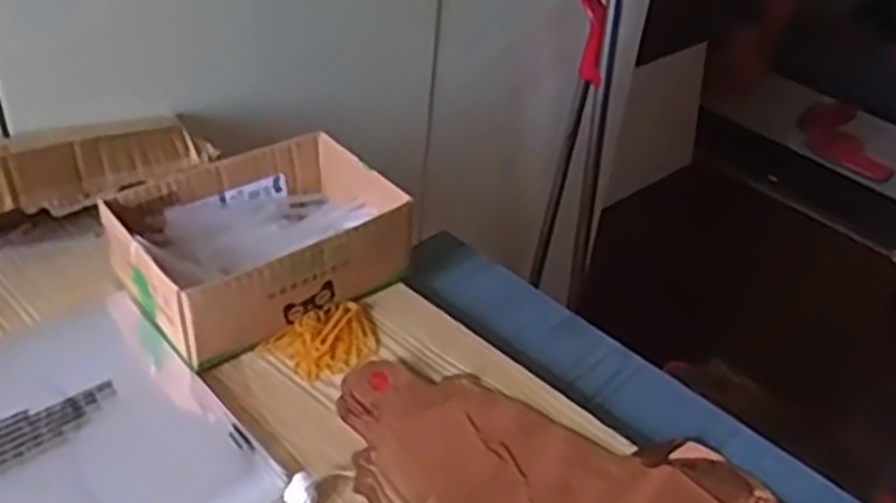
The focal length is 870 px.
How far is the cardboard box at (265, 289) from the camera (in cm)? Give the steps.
Edges: (132, 297), (404, 191)
Actual size ~ 21.6 cm
Size in pixels = sqrt((404 - 132)**2 + (297 - 191)**2) = 292 px
Distance = focal length * actual size / size in pixels = 870 * 21.6 / 292 = 64.4 cm
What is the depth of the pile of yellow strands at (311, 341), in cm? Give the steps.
Edges: (264, 353), (361, 304)
Actual size ~ 7.5 cm
Size in pixels = sqrt((361 - 264)**2 + (353 - 304)**2) = 109 px
Distance = focal length * actual size / size in pixels = 870 * 7.5 / 109 = 59.9 cm
